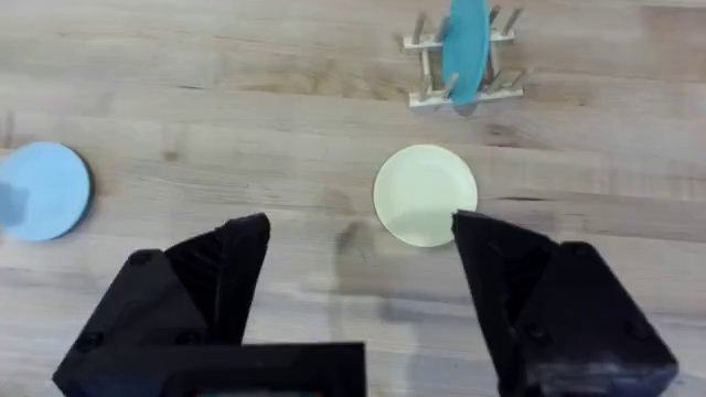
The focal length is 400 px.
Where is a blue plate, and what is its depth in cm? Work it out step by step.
Position in the image: (45, 180)
Endpoints: (45, 142), (45, 239)
Apparent span = 239 − 142 = 97 px
Actual span ≈ 11.3 cm
Distance = focal length × actual span ÷ apparent span = 400 × 11.3 ÷ 97 = 46.6 cm
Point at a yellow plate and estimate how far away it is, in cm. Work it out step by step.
Position in the image: (425, 188)
Endpoints: (392, 234), (454, 155)
Apparent span = √((454 − 392)² + (234 − 155)²) = 100 px
Actual span ≈ 11.3 cm
Distance = focal length × actual span ÷ apparent span = 400 × 11.3 ÷ 100 = 45.2 cm
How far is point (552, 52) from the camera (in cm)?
47.2
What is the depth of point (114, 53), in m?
0.486
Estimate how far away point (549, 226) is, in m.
0.450
